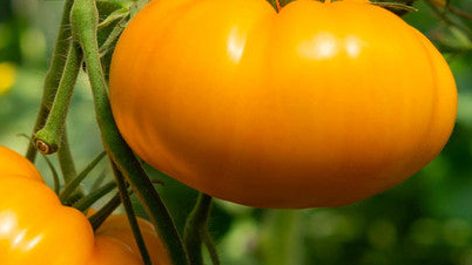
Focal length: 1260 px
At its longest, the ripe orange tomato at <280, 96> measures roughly 92 mm.
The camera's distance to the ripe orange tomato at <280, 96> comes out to 331 mm.
